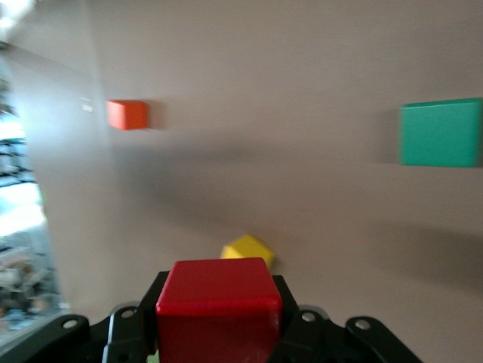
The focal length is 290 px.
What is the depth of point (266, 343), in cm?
11.8
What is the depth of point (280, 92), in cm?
35.3
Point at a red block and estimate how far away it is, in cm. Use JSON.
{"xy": [126, 113], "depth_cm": 52.2}
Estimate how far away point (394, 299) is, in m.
0.32
